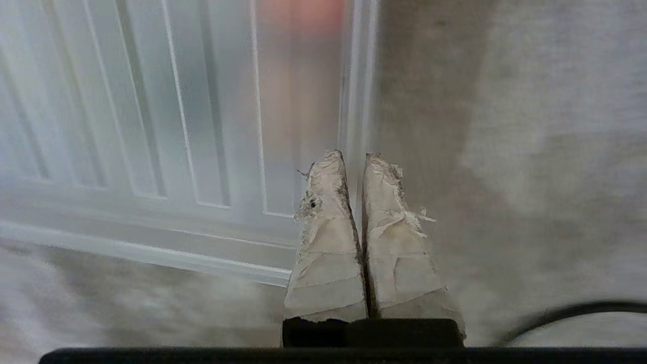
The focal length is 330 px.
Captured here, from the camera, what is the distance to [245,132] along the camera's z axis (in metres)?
0.212

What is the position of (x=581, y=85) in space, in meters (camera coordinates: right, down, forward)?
(0.137, -0.053, 0.171)

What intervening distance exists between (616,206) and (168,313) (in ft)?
1.472

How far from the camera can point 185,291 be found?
371 mm

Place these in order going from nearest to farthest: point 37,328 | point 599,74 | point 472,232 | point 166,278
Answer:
point 599,74, point 472,232, point 166,278, point 37,328

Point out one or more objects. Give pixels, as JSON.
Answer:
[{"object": "red die", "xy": [303, 13]}]

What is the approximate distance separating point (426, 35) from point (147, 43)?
17.1 centimetres

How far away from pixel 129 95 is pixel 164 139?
35mm

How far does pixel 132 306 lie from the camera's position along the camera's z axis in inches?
16.83

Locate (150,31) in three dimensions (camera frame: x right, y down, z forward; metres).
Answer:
(-0.106, -0.094, 0.197)

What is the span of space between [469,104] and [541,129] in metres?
0.042

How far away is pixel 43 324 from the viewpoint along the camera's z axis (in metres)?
0.556

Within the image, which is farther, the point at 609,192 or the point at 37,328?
the point at 37,328

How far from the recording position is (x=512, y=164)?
0.653ft

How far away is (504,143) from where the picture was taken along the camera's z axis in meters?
0.196

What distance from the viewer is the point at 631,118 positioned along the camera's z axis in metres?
0.170

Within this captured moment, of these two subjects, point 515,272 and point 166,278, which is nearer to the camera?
point 515,272

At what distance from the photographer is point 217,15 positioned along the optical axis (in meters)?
0.196
